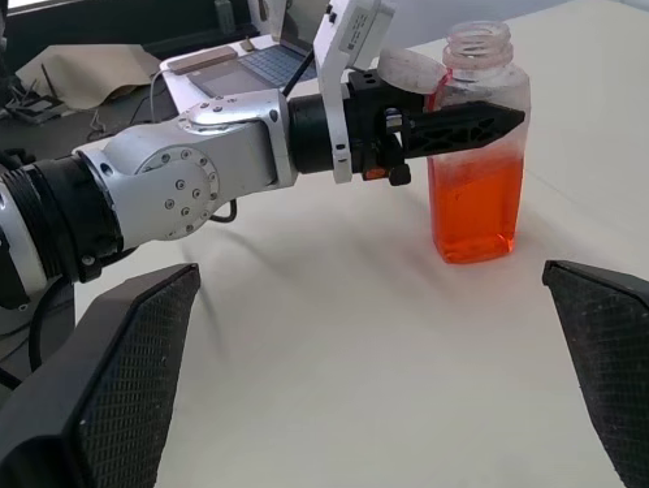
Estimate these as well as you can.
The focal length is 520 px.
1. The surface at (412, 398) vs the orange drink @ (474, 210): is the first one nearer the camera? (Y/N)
Y
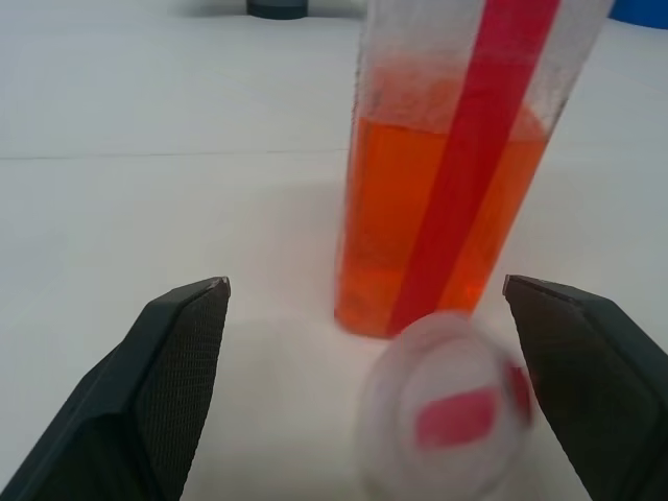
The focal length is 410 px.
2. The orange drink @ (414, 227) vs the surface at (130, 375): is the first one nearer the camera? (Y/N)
N
